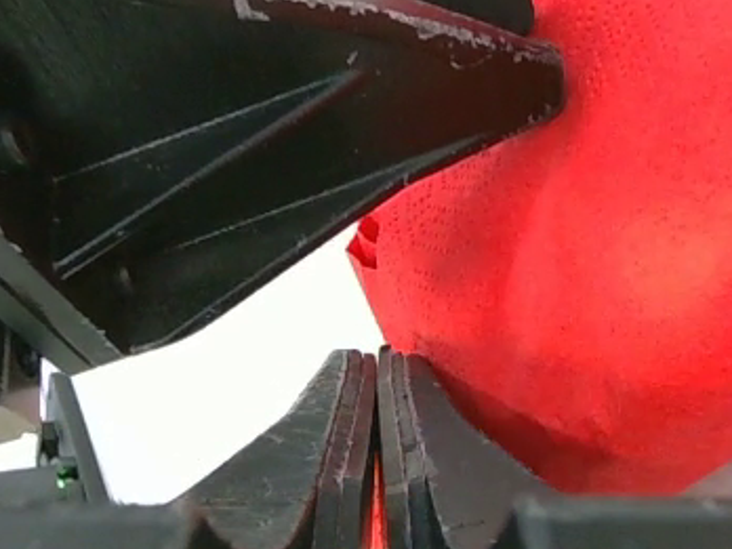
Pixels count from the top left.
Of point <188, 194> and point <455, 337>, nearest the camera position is point <188, 194>.
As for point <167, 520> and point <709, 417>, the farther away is point <709, 417>.
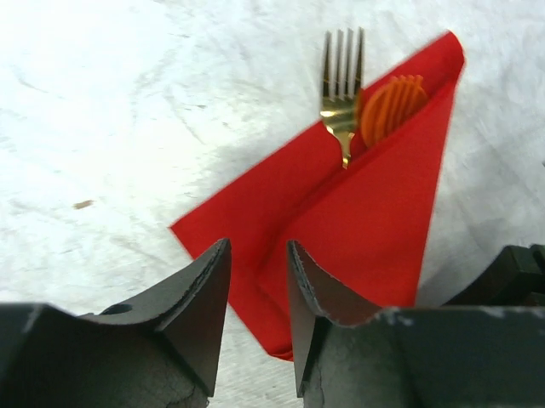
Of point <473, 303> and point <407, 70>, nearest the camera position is point <473, 303>.
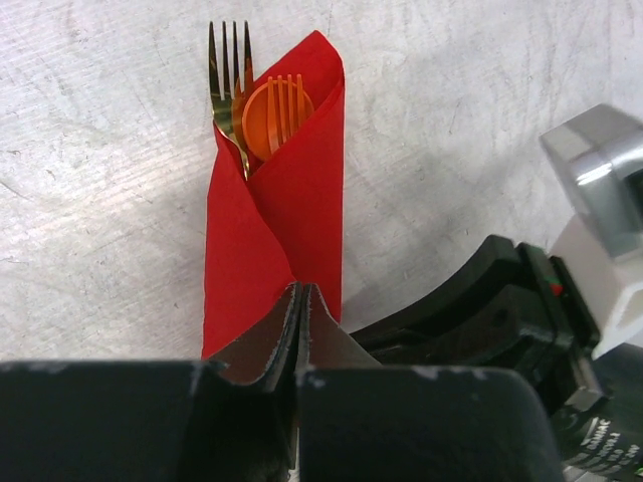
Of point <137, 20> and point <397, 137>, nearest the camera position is point <137, 20>.
